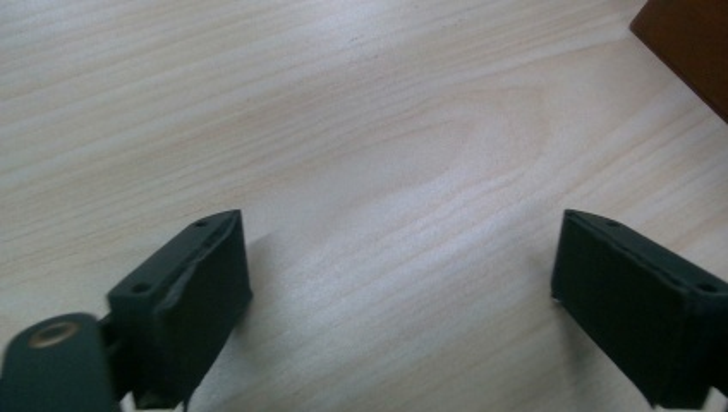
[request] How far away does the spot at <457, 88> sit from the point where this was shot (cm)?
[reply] About 12.9 cm from the camera.
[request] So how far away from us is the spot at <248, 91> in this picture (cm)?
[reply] It's about 12.9 cm away.
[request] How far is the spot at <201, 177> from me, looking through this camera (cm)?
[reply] 11.6 cm or so.
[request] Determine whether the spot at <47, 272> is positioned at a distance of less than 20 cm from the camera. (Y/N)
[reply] Y
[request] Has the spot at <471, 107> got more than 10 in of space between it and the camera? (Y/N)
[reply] N
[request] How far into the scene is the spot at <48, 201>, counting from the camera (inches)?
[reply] Maybe 4.5 in.
